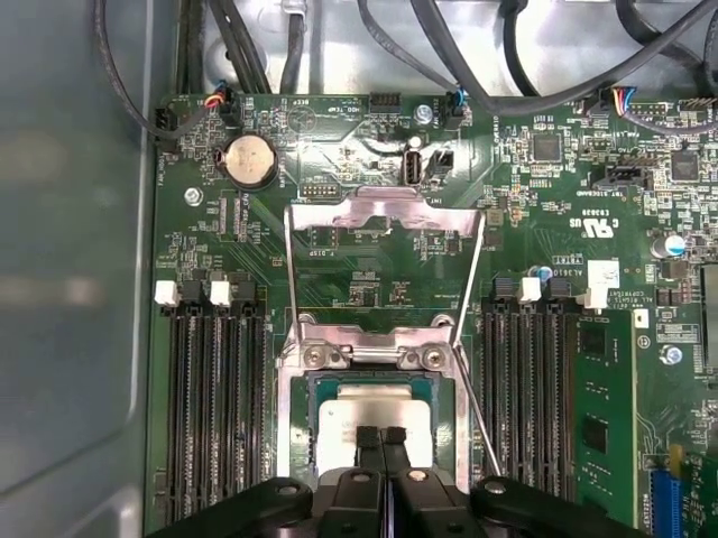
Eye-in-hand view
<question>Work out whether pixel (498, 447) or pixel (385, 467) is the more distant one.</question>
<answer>pixel (498, 447)</answer>
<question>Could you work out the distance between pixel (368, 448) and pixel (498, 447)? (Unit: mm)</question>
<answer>63 mm</answer>
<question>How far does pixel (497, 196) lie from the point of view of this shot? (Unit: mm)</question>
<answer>183 mm</answer>
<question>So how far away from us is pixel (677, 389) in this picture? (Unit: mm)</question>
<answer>178 mm</answer>
